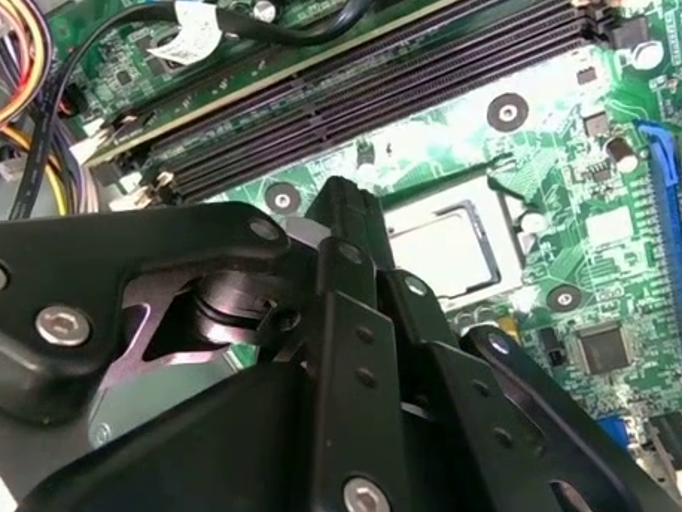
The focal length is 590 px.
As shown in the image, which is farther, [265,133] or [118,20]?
[265,133]

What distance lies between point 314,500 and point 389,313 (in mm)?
60

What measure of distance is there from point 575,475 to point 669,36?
0.126 m

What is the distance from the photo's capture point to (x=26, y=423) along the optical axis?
69mm

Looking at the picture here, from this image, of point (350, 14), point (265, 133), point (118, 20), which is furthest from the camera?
point (265, 133)

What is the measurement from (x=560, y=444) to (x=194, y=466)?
67 millimetres

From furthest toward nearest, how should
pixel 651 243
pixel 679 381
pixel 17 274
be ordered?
pixel 679 381
pixel 651 243
pixel 17 274

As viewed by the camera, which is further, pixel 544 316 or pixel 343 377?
pixel 544 316

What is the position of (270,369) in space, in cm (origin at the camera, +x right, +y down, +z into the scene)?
(-1.0, 1.7, 8.6)

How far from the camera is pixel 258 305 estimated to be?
113mm

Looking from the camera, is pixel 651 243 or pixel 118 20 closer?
pixel 118 20

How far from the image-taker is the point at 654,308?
217 mm

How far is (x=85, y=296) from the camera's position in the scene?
7.6cm

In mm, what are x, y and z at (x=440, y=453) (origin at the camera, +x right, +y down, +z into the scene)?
(14, 29, 87)

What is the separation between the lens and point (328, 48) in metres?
0.135

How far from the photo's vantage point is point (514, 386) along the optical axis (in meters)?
0.113

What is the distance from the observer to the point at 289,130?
0.178 metres

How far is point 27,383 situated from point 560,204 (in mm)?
171

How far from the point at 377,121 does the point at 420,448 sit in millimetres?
112

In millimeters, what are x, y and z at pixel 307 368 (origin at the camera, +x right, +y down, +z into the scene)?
(-5, 17, 88)

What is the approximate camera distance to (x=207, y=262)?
100mm

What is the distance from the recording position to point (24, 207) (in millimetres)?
184

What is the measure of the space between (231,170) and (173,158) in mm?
20
